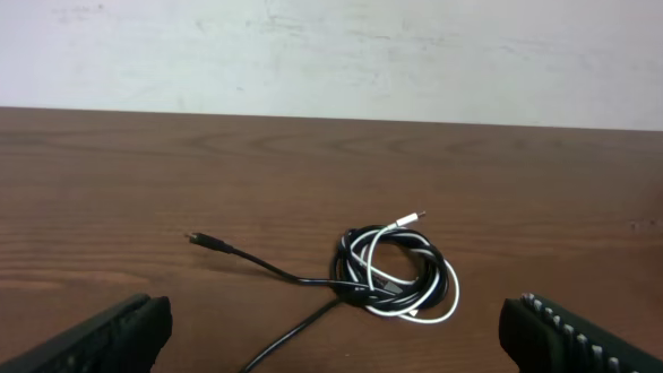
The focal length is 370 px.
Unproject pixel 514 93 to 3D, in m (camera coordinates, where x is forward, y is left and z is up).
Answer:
(0.664, -0.336, 0.172)

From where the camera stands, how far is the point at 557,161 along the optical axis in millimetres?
599

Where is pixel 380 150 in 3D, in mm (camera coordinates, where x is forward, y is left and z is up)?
(551, -74, 54)

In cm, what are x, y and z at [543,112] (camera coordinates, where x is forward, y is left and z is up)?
(69.9, -41.2, 14.4)

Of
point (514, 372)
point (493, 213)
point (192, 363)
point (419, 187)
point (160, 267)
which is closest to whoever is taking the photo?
point (192, 363)

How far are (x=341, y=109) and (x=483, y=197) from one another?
0.896ft

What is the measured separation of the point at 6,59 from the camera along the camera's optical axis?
49.2 centimetres

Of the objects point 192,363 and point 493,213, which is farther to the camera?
point 493,213

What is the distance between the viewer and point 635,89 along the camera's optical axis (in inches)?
27.85

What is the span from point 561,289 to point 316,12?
0.465 metres

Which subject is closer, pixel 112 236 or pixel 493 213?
pixel 112 236

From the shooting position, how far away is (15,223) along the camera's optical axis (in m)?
0.339

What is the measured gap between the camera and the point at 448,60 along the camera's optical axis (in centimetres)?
60.6

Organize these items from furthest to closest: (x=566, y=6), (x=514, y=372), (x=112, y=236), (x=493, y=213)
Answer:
(x=566, y=6) → (x=493, y=213) → (x=112, y=236) → (x=514, y=372)

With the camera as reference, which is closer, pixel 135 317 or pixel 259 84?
pixel 135 317

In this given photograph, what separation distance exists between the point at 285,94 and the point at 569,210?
0.440 m

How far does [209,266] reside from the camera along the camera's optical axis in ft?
1.056

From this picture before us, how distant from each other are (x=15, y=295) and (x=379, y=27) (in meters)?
0.529

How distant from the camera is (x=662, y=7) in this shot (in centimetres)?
61.9

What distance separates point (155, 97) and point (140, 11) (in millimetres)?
119

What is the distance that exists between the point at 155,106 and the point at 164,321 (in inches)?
21.20

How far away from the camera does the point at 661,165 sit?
64.1 cm

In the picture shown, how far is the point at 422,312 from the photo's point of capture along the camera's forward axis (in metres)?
0.306
